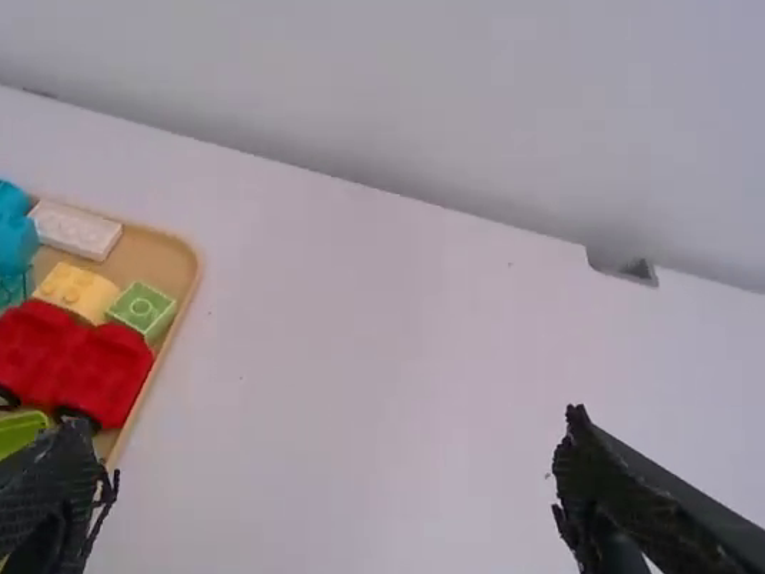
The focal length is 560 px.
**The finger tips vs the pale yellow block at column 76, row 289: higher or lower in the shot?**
Lower

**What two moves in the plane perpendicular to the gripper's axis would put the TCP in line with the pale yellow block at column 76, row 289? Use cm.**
15.8 cm left and 10.8 cm down

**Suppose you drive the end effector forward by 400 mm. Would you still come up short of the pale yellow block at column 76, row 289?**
No

